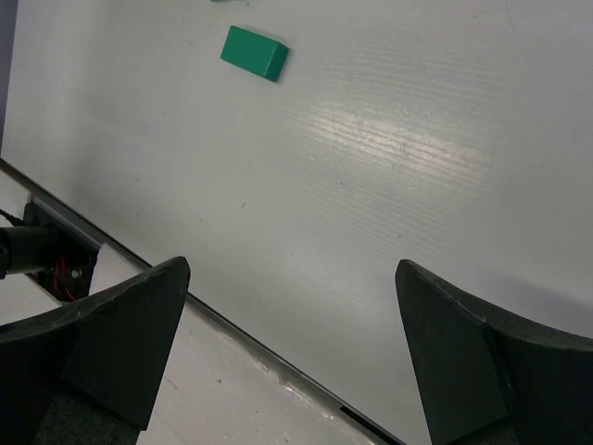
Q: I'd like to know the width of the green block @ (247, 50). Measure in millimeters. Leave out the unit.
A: 29
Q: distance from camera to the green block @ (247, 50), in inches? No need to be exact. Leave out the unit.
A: 12
